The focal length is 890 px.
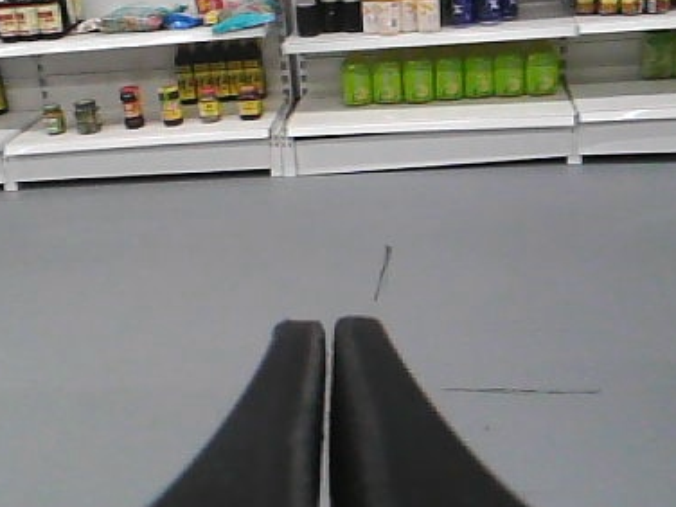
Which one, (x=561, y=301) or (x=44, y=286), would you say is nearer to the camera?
(x=561, y=301)

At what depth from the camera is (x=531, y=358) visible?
1.773 metres

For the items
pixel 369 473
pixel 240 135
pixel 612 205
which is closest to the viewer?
pixel 369 473

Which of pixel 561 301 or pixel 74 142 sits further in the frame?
pixel 74 142

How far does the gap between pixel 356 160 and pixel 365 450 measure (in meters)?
2.680

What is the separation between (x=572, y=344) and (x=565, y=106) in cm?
111.3

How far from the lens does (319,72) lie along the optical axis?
302.4 centimetres

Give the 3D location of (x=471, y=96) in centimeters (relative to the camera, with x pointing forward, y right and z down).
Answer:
(281.6, 42.7, -50.2)

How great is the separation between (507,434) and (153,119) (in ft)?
5.994

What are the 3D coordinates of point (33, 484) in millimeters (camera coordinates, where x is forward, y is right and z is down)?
(1565, -519, 391)

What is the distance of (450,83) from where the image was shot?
2.796 meters

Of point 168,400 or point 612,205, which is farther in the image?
point 612,205

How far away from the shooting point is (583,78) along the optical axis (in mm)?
2921

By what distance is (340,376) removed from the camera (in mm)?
104

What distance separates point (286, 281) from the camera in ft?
7.062

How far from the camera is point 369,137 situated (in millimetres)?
2712

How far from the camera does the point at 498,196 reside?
2.506 m

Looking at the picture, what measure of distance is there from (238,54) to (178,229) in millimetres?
751

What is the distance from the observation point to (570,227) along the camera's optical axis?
2291 mm

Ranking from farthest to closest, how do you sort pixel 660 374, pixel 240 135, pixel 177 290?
pixel 240 135
pixel 177 290
pixel 660 374

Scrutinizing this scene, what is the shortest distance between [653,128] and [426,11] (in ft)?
2.443

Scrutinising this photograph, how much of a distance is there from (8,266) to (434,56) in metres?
1.408

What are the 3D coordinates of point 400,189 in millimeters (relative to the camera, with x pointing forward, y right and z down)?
(2610, 181, -187)
